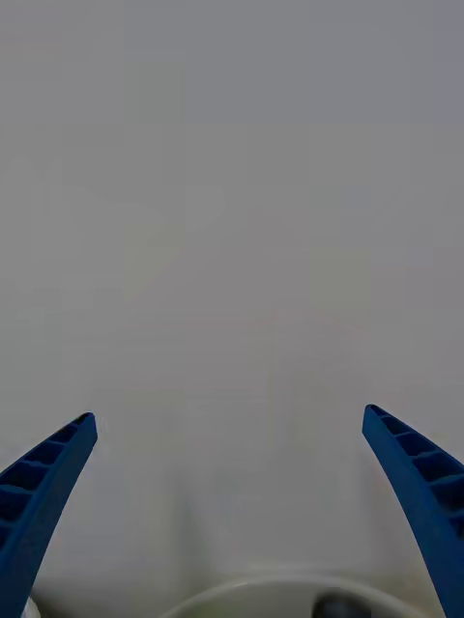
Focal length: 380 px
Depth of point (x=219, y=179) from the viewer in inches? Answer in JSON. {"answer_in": 10.8}
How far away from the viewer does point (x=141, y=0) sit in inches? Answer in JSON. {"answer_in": 11.8}
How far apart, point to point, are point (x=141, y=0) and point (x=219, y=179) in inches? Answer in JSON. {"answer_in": 6.6}
